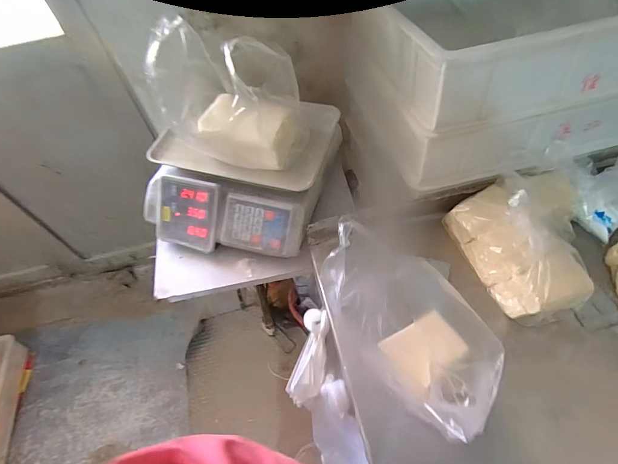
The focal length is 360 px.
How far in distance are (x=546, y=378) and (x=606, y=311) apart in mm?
164

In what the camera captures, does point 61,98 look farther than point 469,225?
Yes

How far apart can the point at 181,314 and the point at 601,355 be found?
1.317 m

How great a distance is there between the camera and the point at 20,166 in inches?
46.89

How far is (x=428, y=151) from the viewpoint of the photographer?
22.21 inches

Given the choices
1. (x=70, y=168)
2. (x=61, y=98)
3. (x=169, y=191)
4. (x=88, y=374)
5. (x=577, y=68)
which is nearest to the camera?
(x=577, y=68)

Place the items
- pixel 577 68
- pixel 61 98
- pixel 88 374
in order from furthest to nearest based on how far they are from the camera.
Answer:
pixel 88 374 > pixel 61 98 > pixel 577 68

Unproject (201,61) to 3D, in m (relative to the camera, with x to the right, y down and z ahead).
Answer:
(-0.194, -0.307, 0.646)

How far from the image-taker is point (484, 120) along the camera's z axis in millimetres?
547

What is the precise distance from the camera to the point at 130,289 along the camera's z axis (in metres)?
1.510

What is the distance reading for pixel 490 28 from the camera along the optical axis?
0.726 m

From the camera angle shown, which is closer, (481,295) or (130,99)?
(481,295)

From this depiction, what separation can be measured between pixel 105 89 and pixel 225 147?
56.7 cm

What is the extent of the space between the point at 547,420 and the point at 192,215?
0.653m

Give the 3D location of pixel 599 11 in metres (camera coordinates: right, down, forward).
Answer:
(0.493, -0.375, 0.613)

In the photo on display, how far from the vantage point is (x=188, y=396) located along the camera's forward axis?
4.202 ft

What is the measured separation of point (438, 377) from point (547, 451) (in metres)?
0.211

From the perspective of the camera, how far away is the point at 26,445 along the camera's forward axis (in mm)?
1188

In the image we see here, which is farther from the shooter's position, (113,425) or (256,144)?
(113,425)

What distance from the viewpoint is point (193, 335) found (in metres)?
1.406

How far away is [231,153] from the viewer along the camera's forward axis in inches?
24.78

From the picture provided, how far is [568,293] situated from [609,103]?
1.036 feet

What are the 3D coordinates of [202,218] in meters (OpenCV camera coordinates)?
(-0.202, -0.026, 0.682)
